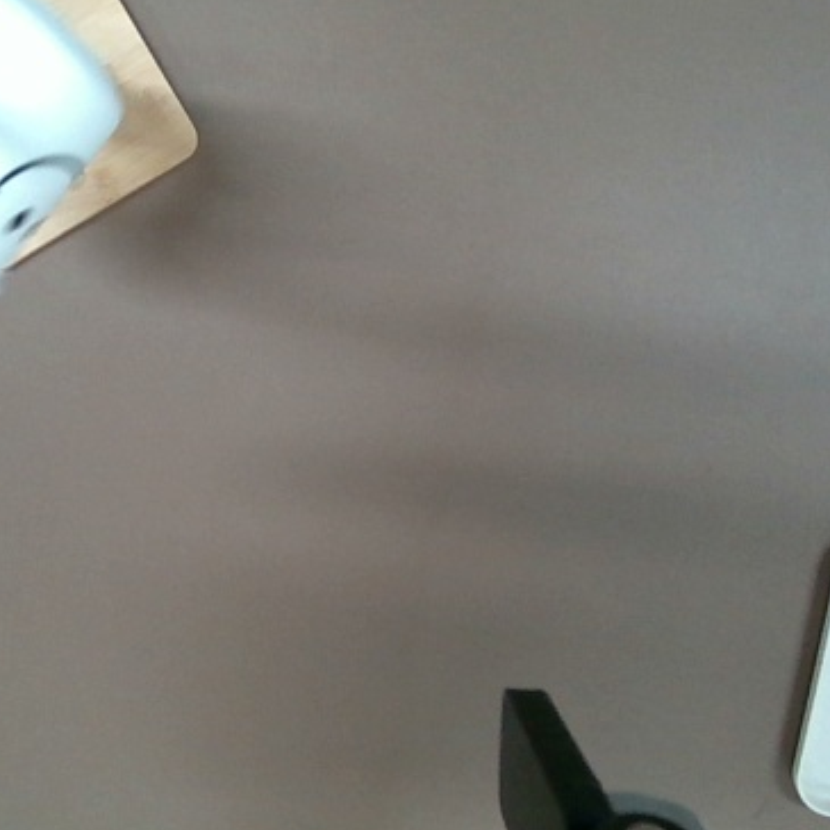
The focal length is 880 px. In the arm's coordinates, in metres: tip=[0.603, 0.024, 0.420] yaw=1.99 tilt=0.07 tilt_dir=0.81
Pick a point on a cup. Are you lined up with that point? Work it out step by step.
Cup: at (19, 78)
Spot straight below the gripper: (266, 401)
Offset right in the image ≈ -0.071 m
Offset up in the image ≈ 0.146 m
Image right, in the arm's axes = (cos(yaw), sin(yaw)) = (cos(1.99), sin(1.99)) = (-0.407, 0.913)
Image up, in the arm's axes = (-sin(yaw), cos(yaw)) = (-0.913, -0.407)
Move = offset right × image right + offset up × image up = -0.071 × (-0.407, 0.913) + 0.146 × (-0.913, -0.407) = (-0.104, -0.124) m
Target = tip + move = (0.603, 0.024) + (-0.104, -0.124) = (0.499, -0.100) m
Distance to move = √((-0.104)² + (-0.124)²) = 0.162 m
Lined up (within 0.02 m)? 0.162 ≥ 0.02, so no
